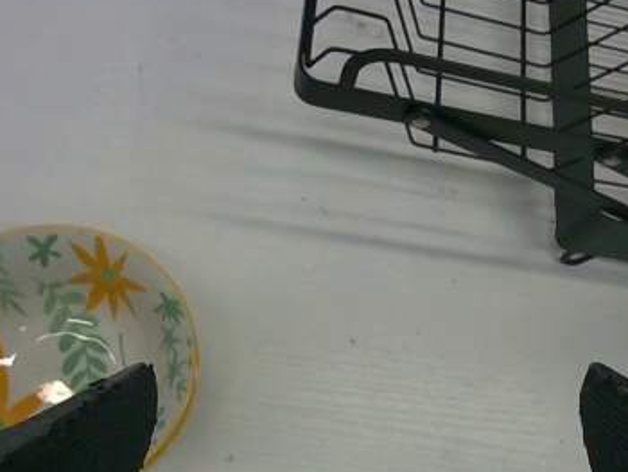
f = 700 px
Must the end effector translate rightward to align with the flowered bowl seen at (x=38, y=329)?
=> No
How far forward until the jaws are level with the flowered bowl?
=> 13.4 centimetres
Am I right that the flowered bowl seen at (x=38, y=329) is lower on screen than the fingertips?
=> No
